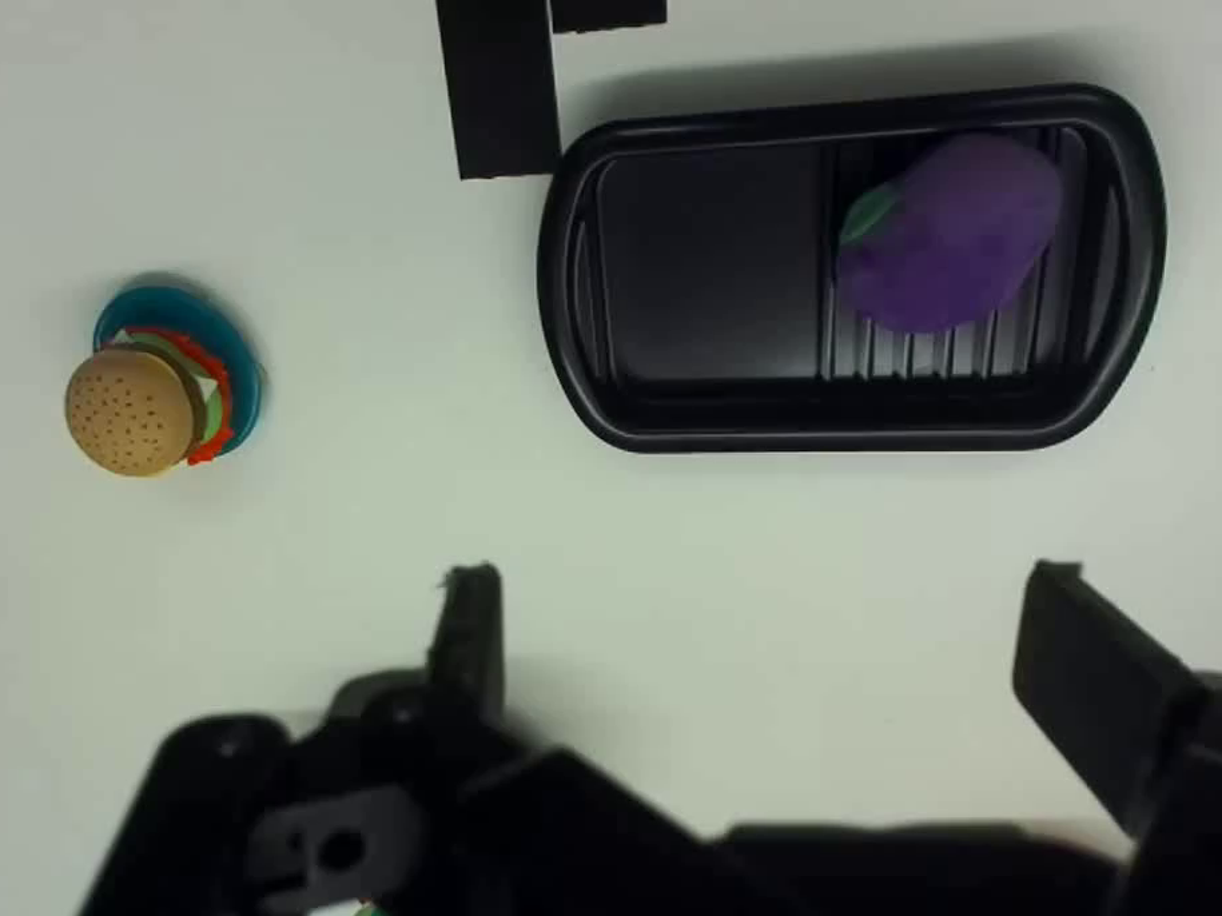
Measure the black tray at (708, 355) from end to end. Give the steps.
Physical span ~ 25.9 cm
Opposite edges: (541, 307), (1163, 257)
Span in the image = sqrt((1163 - 541)**2 + (307 - 257)**2) = 624 px
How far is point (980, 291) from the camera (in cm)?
38.3
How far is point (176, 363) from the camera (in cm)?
50.5
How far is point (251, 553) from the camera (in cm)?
59.7
